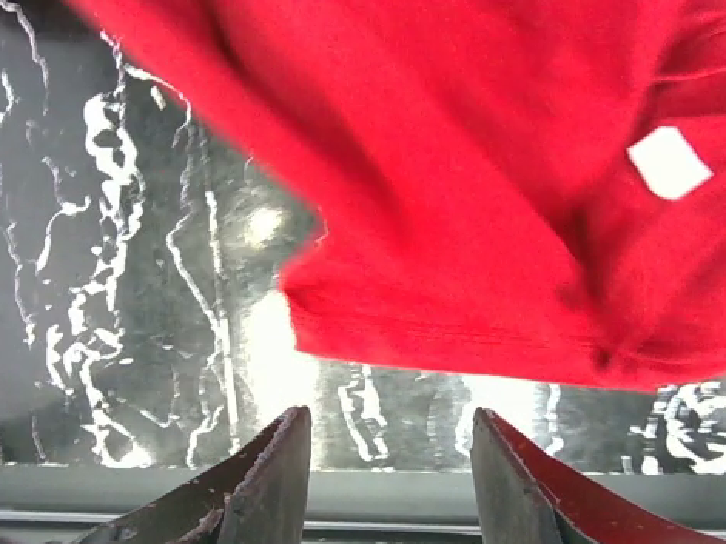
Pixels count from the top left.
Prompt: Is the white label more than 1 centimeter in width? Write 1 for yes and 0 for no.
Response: 1

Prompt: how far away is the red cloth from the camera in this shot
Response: 25.5 centimeters

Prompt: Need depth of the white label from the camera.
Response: 23.7 centimeters

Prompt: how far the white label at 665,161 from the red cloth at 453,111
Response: 8.8 centimeters

